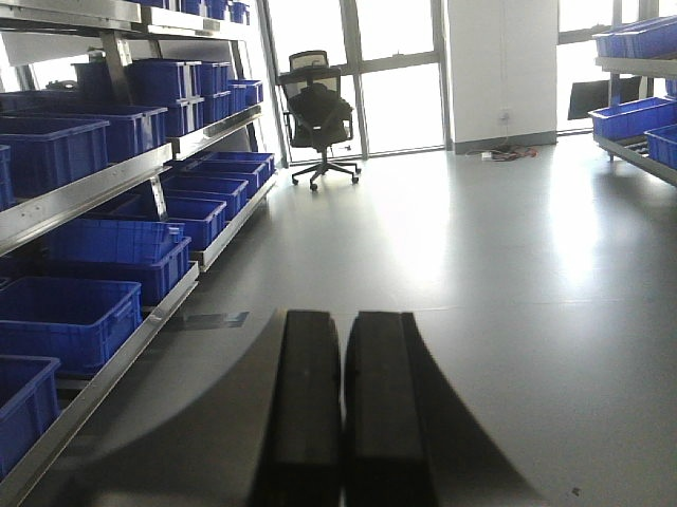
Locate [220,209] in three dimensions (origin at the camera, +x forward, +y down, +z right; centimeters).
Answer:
(263.6, -10.6, -54.5)

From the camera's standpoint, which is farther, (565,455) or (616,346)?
(616,346)

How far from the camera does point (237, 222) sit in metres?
2.979

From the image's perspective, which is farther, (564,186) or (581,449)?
(564,186)

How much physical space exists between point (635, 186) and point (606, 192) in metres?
0.201

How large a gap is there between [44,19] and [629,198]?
3.044 meters

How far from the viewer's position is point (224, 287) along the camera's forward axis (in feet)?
8.522

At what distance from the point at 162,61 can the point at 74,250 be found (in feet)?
2.959

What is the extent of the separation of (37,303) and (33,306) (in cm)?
2.0

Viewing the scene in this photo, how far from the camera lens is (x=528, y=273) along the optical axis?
2.304 meters

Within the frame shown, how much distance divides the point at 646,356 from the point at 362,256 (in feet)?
4.622

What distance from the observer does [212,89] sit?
2.722 meters

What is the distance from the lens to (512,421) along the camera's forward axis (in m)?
1.442

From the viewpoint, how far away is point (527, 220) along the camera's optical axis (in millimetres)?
2954

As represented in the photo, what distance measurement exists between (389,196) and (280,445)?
376.4 centimetres

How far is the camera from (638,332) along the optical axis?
5.803ft

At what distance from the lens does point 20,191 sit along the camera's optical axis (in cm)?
142.5

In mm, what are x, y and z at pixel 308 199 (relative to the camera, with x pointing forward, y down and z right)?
(4047, -246, -155)

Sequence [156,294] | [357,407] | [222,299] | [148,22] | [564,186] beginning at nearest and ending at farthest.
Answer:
[357,407] → [156,294] → [148,22] → [222,299] → [564,186]

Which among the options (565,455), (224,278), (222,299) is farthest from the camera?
(224,278)

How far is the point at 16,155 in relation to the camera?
1.398 m

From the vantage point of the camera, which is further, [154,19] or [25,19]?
[154,19]

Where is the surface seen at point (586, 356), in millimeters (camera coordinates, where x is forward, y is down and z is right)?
(1682, 404, 825)
